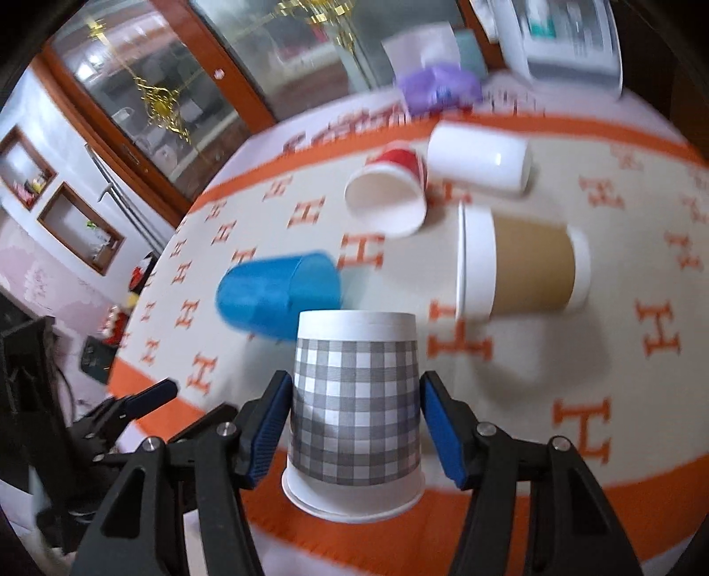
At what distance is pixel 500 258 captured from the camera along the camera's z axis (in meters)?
0.129

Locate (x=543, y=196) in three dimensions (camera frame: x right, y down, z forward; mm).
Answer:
(182, -105, 201)

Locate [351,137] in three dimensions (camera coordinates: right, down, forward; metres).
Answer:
(-0.007, -0.289, 0.404)

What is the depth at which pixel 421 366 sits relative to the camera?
0.589 ft

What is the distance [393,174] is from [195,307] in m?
0.307

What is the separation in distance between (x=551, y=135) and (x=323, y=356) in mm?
389

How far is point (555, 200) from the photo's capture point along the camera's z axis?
194mm

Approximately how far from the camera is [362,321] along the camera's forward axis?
0.101 meters

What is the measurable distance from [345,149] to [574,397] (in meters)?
0.432

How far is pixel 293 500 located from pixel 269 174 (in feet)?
1.660

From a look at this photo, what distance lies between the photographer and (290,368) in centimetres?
22.1

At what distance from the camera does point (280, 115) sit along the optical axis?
65.9 cm

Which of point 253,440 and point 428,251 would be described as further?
point 428,251

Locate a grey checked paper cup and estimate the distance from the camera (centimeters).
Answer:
(355, 399), 9.4 centimeters

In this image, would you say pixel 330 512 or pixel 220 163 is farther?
pixel 220 163

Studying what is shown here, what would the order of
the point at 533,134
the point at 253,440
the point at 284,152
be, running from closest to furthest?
1. the point at 253,440
2. the point at 533,134
3. the point at 284,152

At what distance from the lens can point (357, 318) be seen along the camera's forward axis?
10.1 centimetres

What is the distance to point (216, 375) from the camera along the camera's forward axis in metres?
0.252
